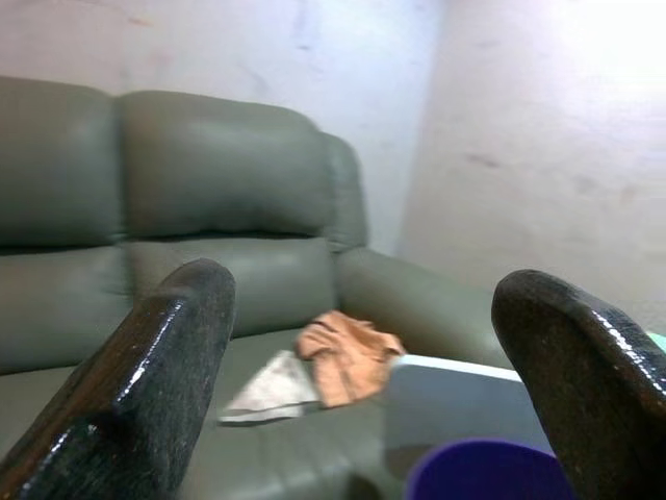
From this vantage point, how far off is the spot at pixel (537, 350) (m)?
0.083 m

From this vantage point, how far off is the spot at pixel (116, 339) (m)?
0.065 m

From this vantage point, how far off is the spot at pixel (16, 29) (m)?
0.898 m

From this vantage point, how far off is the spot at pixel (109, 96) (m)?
0.907 m

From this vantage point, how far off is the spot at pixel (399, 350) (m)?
0.897 m

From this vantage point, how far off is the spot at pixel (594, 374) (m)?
0.067 m

